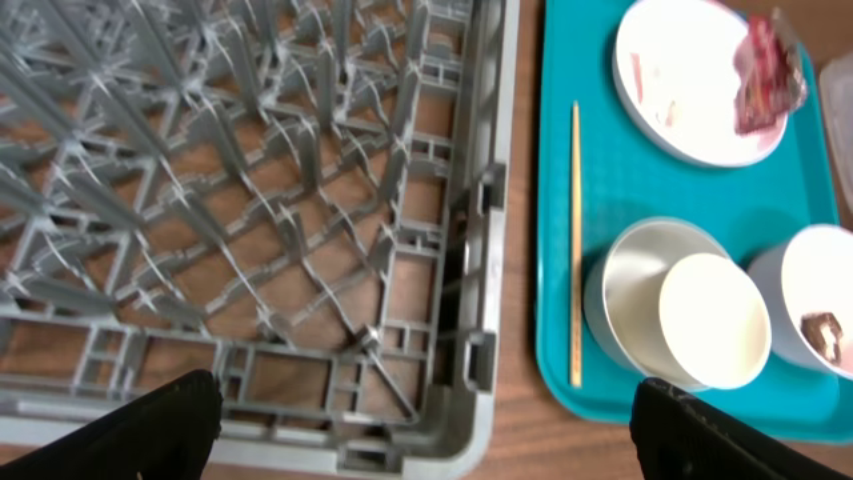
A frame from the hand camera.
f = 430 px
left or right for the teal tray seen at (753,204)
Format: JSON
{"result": "right"}
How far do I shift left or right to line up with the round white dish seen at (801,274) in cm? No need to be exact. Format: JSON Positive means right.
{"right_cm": 32}
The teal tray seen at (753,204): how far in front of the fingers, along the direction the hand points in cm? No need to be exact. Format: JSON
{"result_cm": 31}
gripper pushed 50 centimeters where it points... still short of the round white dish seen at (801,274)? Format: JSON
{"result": false}
